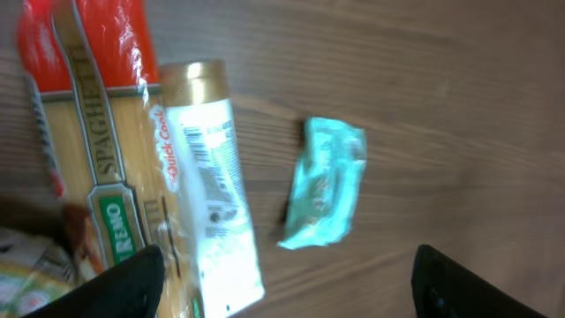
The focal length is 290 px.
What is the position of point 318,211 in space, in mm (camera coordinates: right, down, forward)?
(31, 46, 256)

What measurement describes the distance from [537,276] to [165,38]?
836 mm

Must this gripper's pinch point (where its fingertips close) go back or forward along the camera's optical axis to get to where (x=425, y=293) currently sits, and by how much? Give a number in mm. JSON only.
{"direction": "back", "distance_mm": 19}

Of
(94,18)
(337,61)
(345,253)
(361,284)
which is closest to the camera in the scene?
(94,18)

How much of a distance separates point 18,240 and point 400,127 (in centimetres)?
35.4

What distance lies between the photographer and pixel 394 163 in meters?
0.346

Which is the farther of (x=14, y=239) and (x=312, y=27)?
(x=312, y=27)

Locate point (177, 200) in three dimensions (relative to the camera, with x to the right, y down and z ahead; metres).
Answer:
(-0.066, 0.026, 0.179)

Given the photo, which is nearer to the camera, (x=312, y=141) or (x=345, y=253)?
(x=312, y=141)

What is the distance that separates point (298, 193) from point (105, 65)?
0.601 feet

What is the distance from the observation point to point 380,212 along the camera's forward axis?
1.138ft

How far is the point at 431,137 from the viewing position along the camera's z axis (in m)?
0.374

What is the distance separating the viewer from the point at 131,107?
0.154 metres

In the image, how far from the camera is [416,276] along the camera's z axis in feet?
0.272

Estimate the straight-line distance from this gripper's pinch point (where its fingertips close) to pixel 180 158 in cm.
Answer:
11.5

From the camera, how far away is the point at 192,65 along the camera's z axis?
17.7 cm

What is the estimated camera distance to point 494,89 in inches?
17.03

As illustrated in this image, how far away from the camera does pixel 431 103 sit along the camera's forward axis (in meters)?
0.364

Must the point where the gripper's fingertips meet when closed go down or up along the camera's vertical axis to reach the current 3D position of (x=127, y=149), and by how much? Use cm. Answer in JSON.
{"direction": "up", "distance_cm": 3.9}

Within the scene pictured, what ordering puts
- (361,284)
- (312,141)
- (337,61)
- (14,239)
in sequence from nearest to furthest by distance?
(14,239)
(312,141)
(337,61)
(361,284)

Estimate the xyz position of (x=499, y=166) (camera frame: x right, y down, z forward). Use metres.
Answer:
(0.360, 0.011, 0.474)

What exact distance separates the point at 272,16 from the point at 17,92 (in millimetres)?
188

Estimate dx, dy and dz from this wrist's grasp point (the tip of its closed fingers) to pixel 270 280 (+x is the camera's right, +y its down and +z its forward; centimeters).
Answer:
(-1.2, 8.6, 18.8)

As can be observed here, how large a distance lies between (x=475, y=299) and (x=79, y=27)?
0.616ft

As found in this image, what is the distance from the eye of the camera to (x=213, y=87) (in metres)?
0.187

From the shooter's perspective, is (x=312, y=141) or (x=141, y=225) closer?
(x=141, y=225)

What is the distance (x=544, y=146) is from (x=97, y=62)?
2.363 feet
